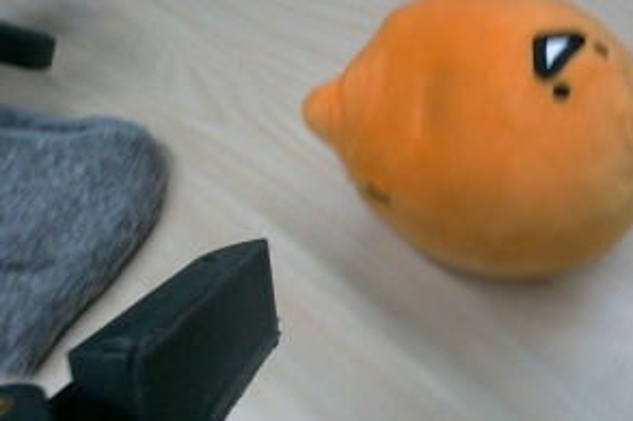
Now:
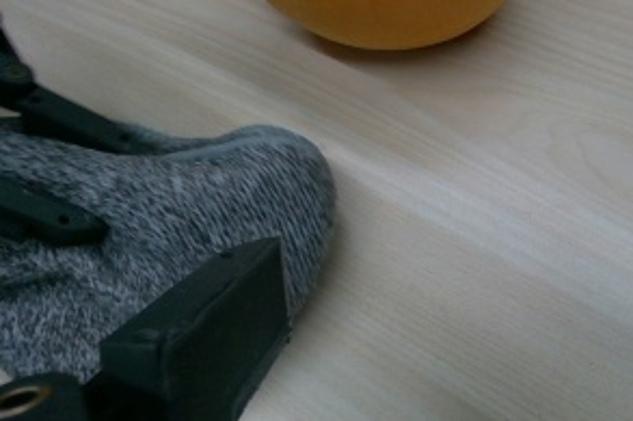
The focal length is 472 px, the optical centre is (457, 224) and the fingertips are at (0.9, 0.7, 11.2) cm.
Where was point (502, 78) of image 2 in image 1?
[600, 310]
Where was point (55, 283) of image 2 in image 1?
out of view
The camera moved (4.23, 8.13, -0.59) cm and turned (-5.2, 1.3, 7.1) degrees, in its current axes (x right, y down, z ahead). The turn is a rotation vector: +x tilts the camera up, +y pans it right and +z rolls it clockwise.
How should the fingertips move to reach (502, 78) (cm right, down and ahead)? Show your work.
Match in image 1: (600, 310)
Lens distortion: small
Without the rotation = (600, 310) rotated by (5.2, -1.3, -7.1) degrees = (594, 249)
Disparity in y = 249 - 78 = 171 px
Pixels from centre = 249 - 224 = 25 px
Depth = (focal length * move down - pixels from centre * move ahead) / disparity = (472 * 8.13 - 25 * (-0.59)) / 171 = (3837.36 - (-14.75)) / 171 = 3852.11 / 171 = 22.5 cm
Right of the camera = (x - centre x) * depth / focal length = (502 - 457) * 22.5 / 472 = 2.1 cm
Down from the camera = (y - centre y) * depth / focal length = (78 - 224) * 22.5 / 472 = -7.0 cm
From the fingertips = (right, down, depth) - fingertips = (2.1, -7.0, 22.5) - (0.9, 0.7, 11.2) = (1.2, -7.7, 11.3) cm
Would the fingertips close on that exact spot? no
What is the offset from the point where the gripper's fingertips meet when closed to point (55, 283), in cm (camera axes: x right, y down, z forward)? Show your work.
Match in image 1: out of view, so can't triangulate
Depth ≈ 15.0 cm
Right of the camera = (x - centre x) * depth / focal length = (55 - 457) * 15.0 / 472 = -12.8 cm
Down from the camera = (y - centre y) * depth / focal length = (283 - 224) * 15.0 / 472 = 1.9 cm
From the fingertips = (right, down, depth) - fingertips = (-12.8, 1.9, 15.0) - (0.9, 0.7, 11.2) = (-13.7, 1.2, 3.8) cm
Would the fingertips close on that exact spot? no
